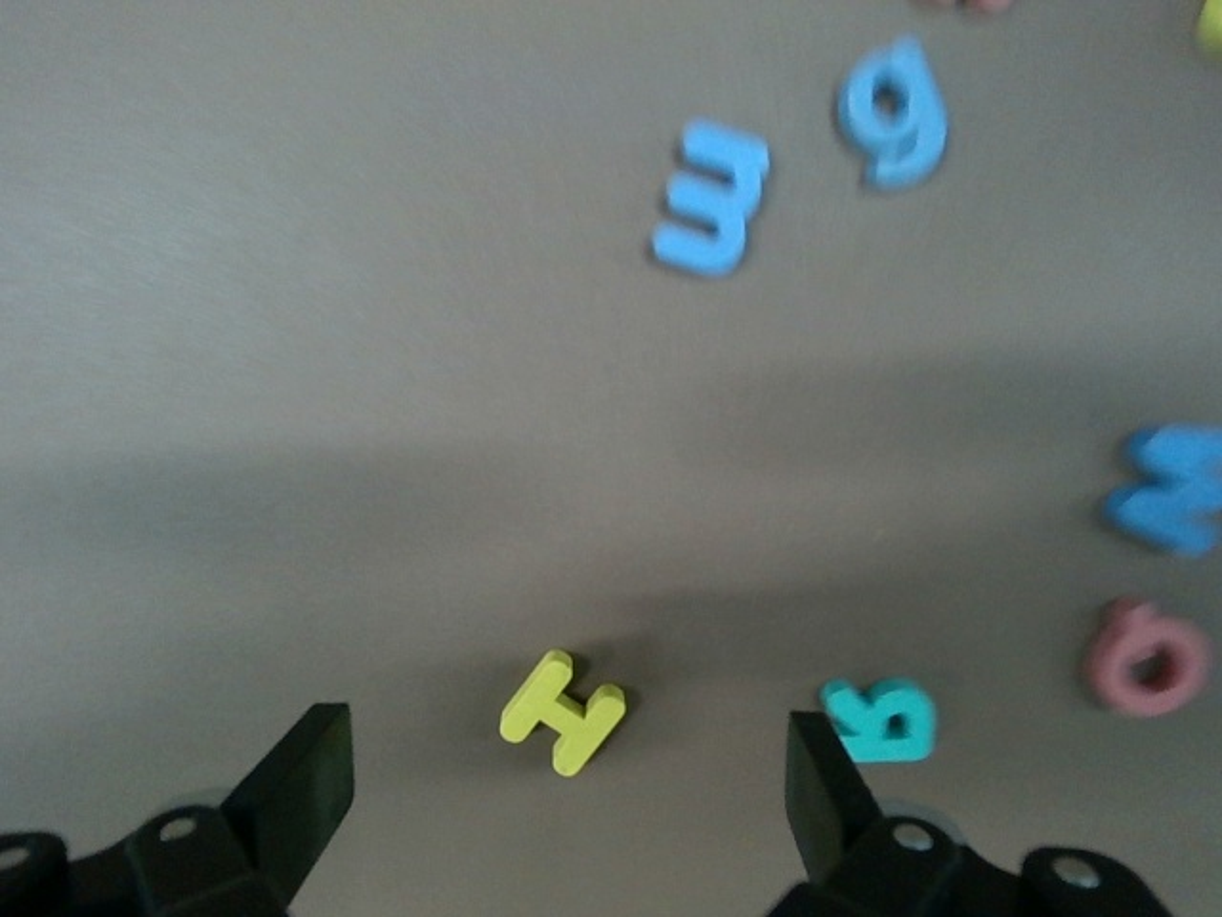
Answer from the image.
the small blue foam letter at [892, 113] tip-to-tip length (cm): 3.8
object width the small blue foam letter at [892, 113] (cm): 2.6
